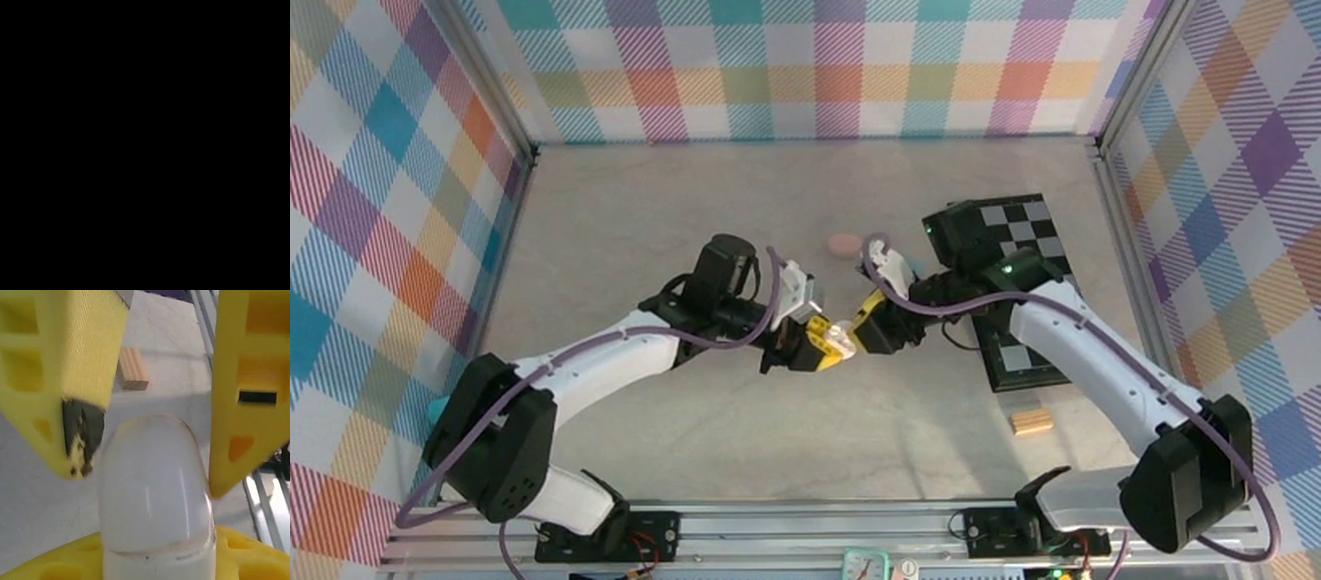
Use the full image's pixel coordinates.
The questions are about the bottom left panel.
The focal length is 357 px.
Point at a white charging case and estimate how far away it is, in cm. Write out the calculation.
Location: (153, 506)
Opposite edges: (99, 528), (213, 520)
Span in pixels = sqrt((213 - 99)^2 + (528 - 520)^2) = 114 px
Real span: about 2.0 cm
Depth = focal length * real span / span in pixels = 357 * 2.0 / 114 = 6.3 cm
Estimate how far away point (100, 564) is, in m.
0.069
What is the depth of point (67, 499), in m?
0.293
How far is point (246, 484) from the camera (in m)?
0.361
